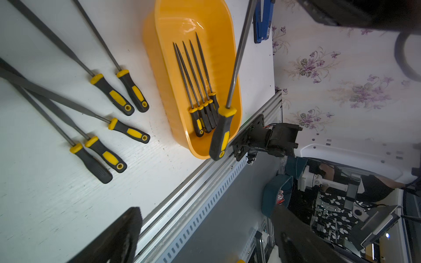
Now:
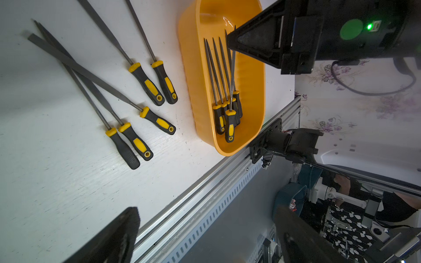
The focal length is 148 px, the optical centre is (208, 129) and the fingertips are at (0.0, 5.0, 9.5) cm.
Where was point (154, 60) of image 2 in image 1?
[118, 70]
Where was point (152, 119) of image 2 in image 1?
[122, 130]
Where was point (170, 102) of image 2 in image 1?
[141, 110]
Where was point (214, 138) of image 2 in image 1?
[189, 143]
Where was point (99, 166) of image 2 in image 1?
[66, 184]
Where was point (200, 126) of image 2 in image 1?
[176, 131]
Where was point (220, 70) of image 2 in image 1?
[193, 72]
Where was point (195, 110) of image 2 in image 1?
[169, 116]
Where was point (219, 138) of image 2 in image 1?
[197, 142]
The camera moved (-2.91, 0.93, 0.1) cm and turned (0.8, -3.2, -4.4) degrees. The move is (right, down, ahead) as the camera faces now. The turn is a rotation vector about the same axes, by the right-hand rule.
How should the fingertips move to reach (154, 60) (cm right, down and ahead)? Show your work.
Same point in image 1: (118, 70)
Lens distortion: small
Without the rotation = (118, 70) rotated by (-0.8, 3.2, 4.4) degrees = (134, 68)
Parallax in x = 134 - 154 = -20 px
Pixels from centre = 134 - 208 = -74 px
Depth = (focal length * move right - pixels from centre * move ahead) / parallax = (148 * (-2.91) - (-74) * 0.1) / (-20) = (-430.68 - (-7.4)) / (-20) = -423.28 / (-20) = 21.2 cm
Right of the camera: about -7.7 cm
Down from the camera: about -9.2 cm
From the fingertips = (right, down, depth) - fingertips = (-7.7, -9.2, 21.2) - (0.0, 5.0, 9.5) = (-7.7, -14.2, 11.7) cm
Between the fingers? no
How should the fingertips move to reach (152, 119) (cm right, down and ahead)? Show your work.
Same point in image 1: (122, 130)
Lens distortion: small
Without the rotation = (122, 130) rotated by (-0.8, 3.2, 4.4) degrees = (133, 126)
Parallax in x = 133 - 152 = -19 px
Pixels from centre = 133 - 208 = -75 px
Depth = (focal length * move right - pixels from centre * move ahead) / parallax = (148 * (-2.91) - (-75) * 0.1) / (-19) = (-430.68 - (-7.5)) / (-19) = -423.18 / (-19) = 22.3 cm
Right of the camera = (x - centre x) * depth / focal length = (152 - 208) * 22.3 / 148 = -8.4 cm
Down from the camera = (y - centre y) * depth / focal length = (119 - 129) * 22.3 / 148 = -1.5 cm
From the fingertips = (right, down, depth) - fingertips = (-8.4, -1.5, 22.3) - (0.0, 5.0, 9.5) = (-8.4, -6.5, 12.8) cm
Between the fingers? no
